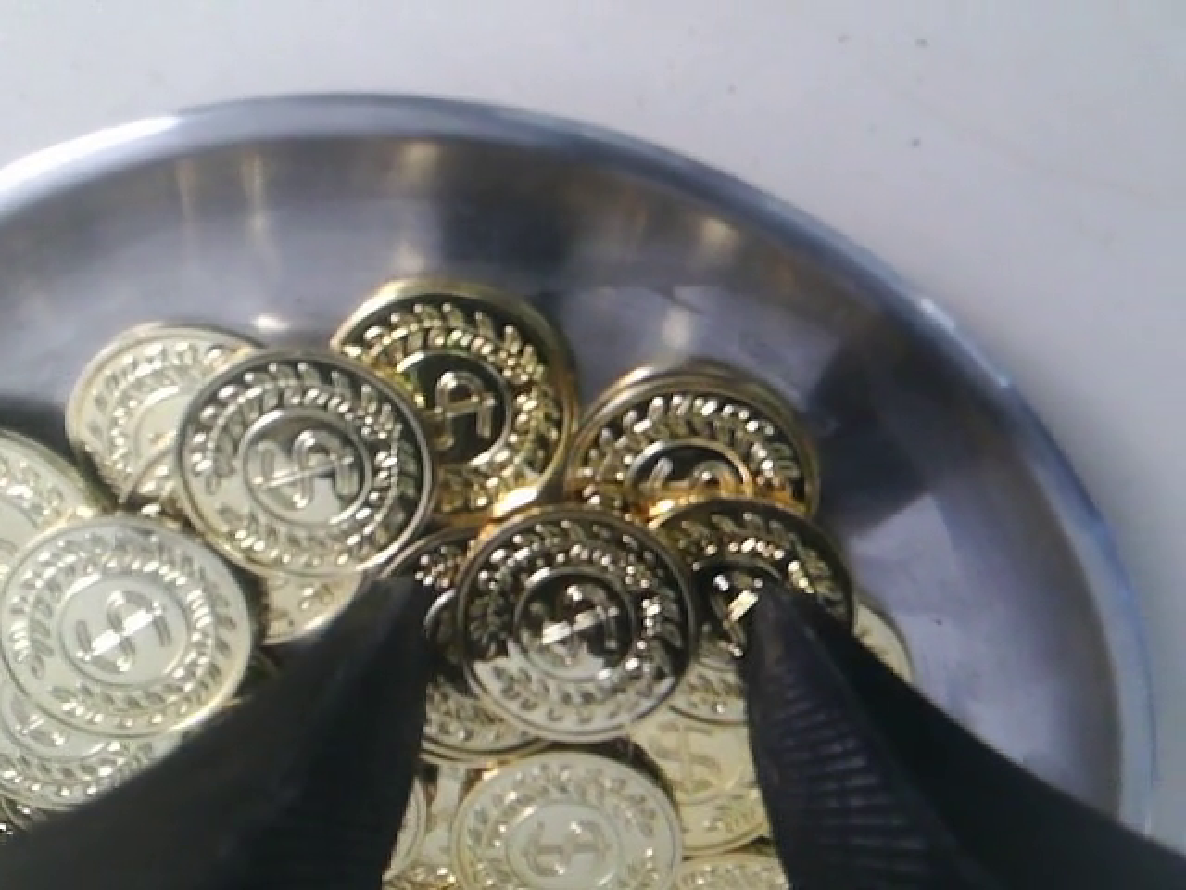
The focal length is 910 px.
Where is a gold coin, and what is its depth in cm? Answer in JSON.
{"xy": [673, 436], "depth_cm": 12.1}
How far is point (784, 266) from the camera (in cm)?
10.9
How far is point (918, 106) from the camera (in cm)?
11.1
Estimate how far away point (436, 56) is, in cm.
11.1
